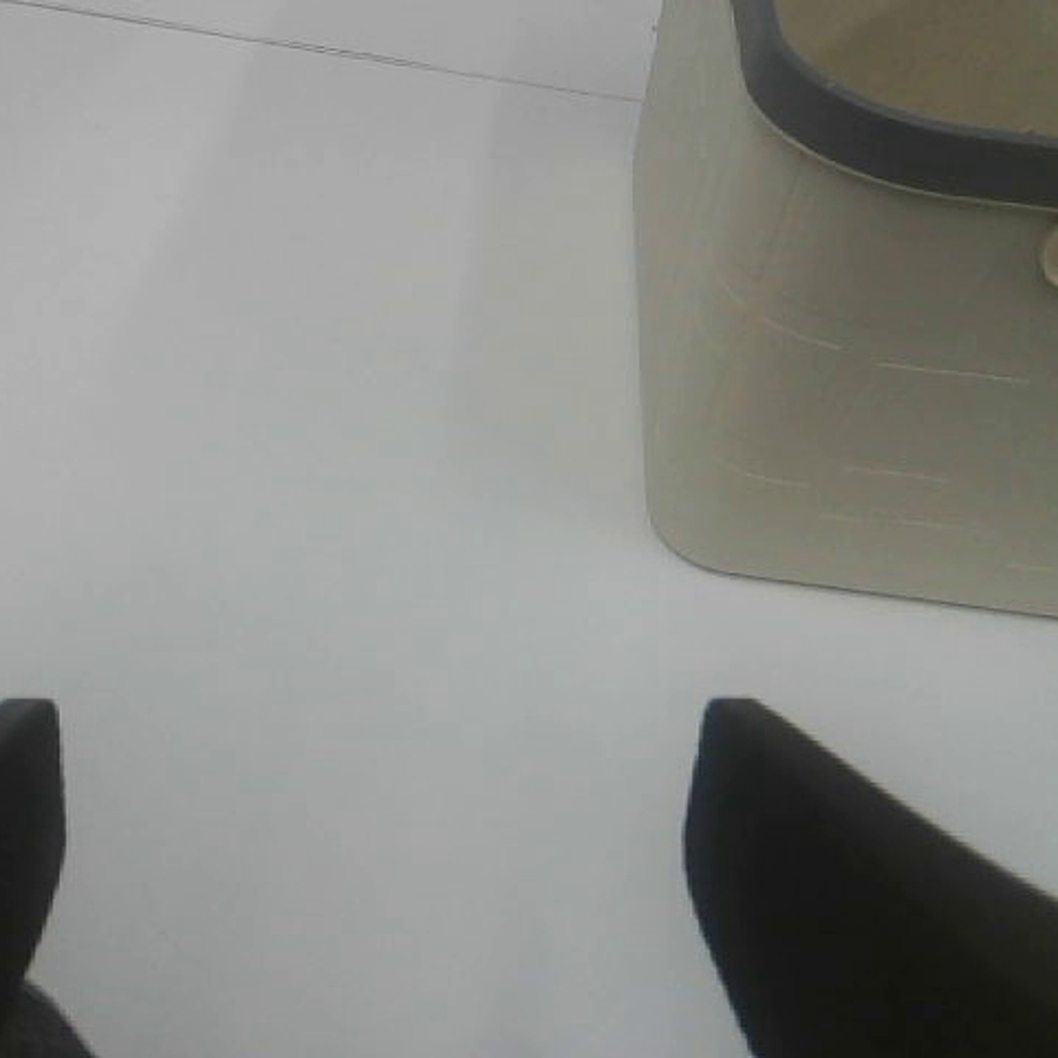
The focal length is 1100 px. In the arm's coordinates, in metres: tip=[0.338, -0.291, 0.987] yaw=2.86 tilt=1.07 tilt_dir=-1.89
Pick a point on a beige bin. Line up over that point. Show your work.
Beige bin: at (862, 375)
Going straight down, the gripper lands: below the picture
Error right in the picture ~ 0.168 m
Error up in the picture ~ 0.200 m
Picture right, in the arm's axes = (cos(yaw), sin(yaw)) = (cos(2.86), sin(2.86)) = (-0.961, 0.278)
Picture up, in the arm's axes = (-sin(yaw), cos(yaw)) = (-0.278, -0.961)
Move = error right * picture right + error up * picture up = 0.168 * (-0.961, 0.278) + 0.200 * (-0.278, -0.961) = (-0.217, -0.145) m
New position = tip + move = (0.338, -0.291) + (-0.217, -0.145) = (0.121, -0.436) m
Length of the move = sqrt((-0.217)**2 + (-0.145)**2) = 0.261 m
Already lined up (within 0.02 m)? 0.261 >= 0.02, so no
